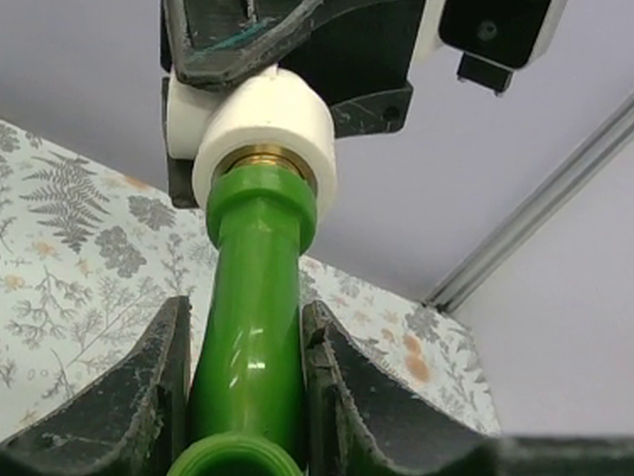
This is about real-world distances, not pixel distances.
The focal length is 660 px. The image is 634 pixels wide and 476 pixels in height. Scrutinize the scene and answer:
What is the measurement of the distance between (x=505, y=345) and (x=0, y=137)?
69.2 centimetres

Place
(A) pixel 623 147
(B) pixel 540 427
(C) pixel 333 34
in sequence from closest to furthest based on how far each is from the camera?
(C) pixel 333 34, (B) pixel 540 427, (A) pixel 623 147

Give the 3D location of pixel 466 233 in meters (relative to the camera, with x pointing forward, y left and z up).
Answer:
(0.978, -0.214, 0.006)

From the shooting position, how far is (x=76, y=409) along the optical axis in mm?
85

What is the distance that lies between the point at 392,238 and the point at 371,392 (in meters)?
0.888

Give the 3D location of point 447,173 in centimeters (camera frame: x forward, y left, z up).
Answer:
(90.6, -17.4, 8.7)

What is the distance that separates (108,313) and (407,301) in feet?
1.529

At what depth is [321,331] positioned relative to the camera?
12.1 centimetres

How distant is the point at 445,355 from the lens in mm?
914

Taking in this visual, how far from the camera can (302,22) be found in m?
0.198

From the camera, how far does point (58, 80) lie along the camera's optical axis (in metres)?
0.773

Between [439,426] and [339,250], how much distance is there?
902mm

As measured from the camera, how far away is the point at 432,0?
0.268 metres

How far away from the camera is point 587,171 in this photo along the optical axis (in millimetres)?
890

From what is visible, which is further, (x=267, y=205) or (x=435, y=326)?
(x=435, y=326)

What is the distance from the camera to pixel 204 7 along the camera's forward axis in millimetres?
197

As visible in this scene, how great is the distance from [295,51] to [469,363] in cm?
75.3

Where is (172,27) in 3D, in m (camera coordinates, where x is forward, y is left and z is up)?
(0.185, 0.041, 0.060)

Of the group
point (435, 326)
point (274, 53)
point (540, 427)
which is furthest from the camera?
point (435, 326)

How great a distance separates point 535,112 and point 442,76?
136 mm

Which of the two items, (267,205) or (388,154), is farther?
(388,154)

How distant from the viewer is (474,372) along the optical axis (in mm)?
922

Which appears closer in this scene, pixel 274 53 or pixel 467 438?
pixel 467 438
